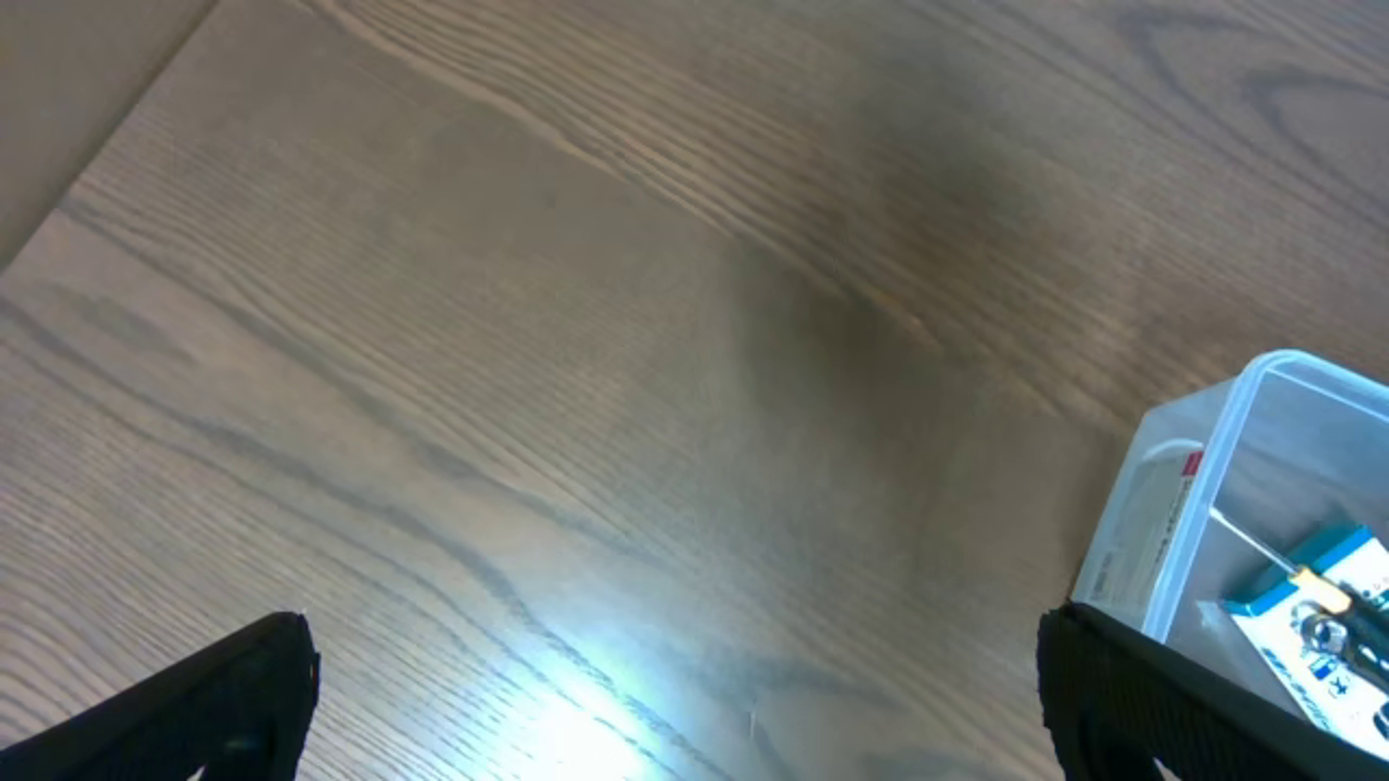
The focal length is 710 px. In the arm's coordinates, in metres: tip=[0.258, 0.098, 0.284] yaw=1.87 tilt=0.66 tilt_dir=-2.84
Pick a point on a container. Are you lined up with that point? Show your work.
Container: at (1281, 432)
Spot straight below the gripper: (697, 563)
Offset right in the image: about 0.326 m
Offset up in the image: about 0.072 m
Image right, in the arm's axes = (cos(yaw), sin(yaw)) = (cos(1.87), sin(1.87)) = (-0.295, 0.956)
Image up, in the arm's axes = (-sin(yaw), cos(yaw)) = (-0.956, -0.295)
Move = offset right * image right + offset up * image up = 0.326 * (-0.295, 0.956) + 0.072 * (-0.956, -0.295) = (-0.165, 0.290) m
Goal = tip + move = (0.258, 0.098) + (-0.165, 0.290) = (0.093, 0.388) m
Distance to move = sqrt((-0.165)^2 + 0.290^2) = 0.334 m
Lined up (within 0.02 m)? 0.334 >= 0.02, so no
